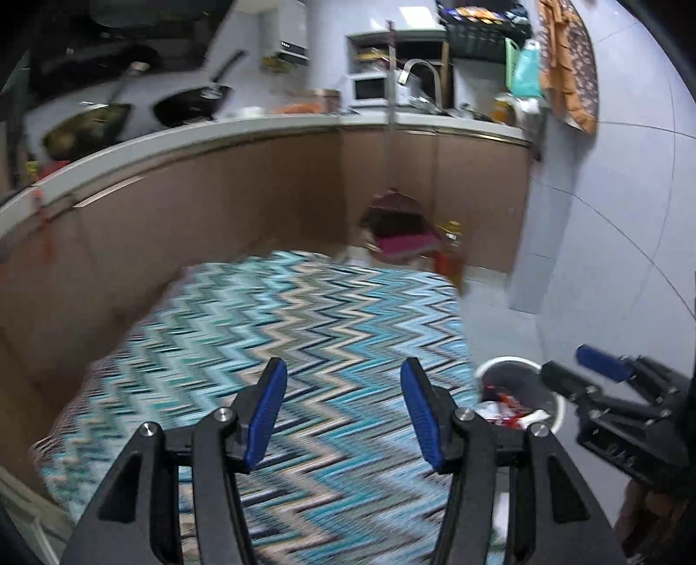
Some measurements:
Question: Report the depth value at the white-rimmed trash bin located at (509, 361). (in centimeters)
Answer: About 54.8 centimeters.

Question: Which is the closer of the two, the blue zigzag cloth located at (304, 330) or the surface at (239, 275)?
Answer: The blue zigzag cloth located at (304, 330).

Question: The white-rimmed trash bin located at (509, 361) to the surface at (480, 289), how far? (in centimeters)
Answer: About 76.9 centimeters.

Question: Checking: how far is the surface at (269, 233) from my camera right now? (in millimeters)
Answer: About 853 millimeters.

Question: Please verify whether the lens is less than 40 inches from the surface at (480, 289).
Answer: No.

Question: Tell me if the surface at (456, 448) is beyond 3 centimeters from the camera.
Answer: Yes.

